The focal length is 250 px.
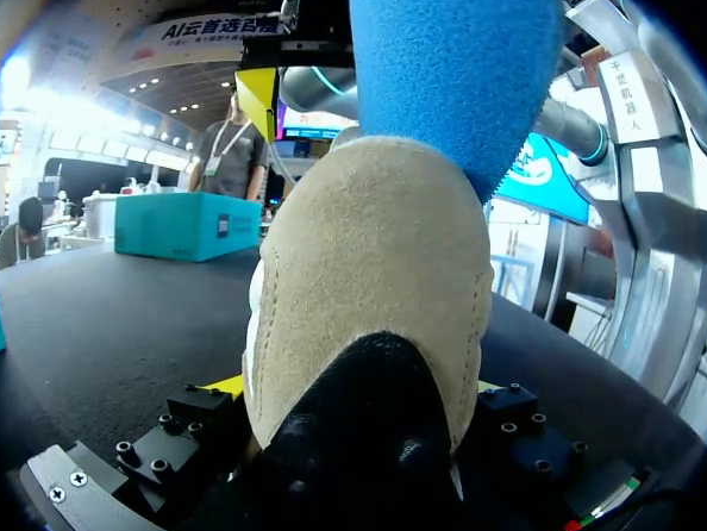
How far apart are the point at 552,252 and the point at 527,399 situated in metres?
2.096

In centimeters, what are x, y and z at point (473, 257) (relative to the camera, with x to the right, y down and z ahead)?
(3.1, -0.2, 6.1)

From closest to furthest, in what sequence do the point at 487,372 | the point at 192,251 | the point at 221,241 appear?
the point at 487,372 < the point at 192,251 < the point at 221,241

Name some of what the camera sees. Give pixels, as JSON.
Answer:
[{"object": "blue insole", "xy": [452, 70]}]

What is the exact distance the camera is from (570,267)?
1408 mm

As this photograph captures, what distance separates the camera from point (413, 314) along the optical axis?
5.5 cm

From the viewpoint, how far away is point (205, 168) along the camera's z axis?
1.221 meters

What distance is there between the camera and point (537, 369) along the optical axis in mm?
179

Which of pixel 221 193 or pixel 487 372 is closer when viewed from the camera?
pixel 487 372

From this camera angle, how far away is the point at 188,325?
193 millimetres

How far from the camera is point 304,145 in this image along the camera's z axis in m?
6.927

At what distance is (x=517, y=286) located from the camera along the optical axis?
7.980 feet

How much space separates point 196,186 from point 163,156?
5.934 meters

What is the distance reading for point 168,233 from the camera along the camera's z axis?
417mm

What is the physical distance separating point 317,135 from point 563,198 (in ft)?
22.975

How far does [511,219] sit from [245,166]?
12.094ft

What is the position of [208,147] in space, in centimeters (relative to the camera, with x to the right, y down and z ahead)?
(-86.5, -72.4, 121.5)

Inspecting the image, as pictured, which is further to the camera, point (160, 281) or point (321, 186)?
point (160, 281)
